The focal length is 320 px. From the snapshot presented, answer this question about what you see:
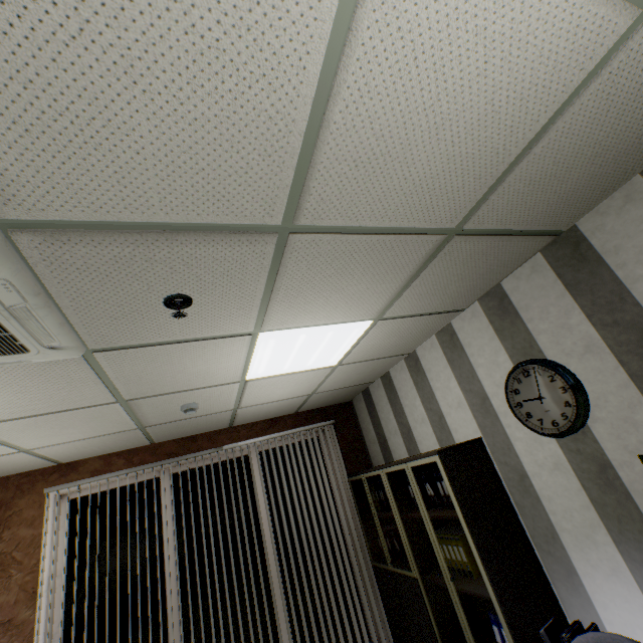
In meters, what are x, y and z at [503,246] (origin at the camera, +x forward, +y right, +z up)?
(2.14, 1.21, 0.50)

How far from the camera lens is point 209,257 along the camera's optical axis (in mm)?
1467

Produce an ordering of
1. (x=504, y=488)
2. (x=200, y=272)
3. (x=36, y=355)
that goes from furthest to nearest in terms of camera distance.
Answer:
(x=504, y=488), (x=36, y=355), (x=200, y=272)

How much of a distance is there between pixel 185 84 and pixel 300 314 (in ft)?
4.87

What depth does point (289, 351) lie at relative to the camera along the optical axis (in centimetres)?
273

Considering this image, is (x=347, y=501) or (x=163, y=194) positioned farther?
(x=347, y=501)

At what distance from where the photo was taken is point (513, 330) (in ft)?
8.62

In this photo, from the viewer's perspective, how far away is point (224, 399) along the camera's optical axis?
135 inches

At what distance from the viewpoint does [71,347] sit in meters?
1.73

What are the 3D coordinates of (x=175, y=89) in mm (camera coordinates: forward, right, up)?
(864, -393, 622)

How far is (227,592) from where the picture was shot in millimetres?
3705

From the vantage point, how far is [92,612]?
3.54m

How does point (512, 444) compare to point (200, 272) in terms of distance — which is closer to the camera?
point (200, 272)

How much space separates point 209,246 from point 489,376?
2.61 metres

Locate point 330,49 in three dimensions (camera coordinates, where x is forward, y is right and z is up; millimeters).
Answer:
(891, 24, 753)

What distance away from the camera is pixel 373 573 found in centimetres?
423

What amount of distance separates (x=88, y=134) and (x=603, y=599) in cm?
379

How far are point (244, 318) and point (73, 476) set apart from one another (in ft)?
12.1

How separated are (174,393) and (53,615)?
2956 mm

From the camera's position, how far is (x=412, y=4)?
2.76 feet

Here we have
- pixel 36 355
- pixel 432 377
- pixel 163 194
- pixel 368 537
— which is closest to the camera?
pixel 163 194

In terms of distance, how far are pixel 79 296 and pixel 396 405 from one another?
3699 millimetres
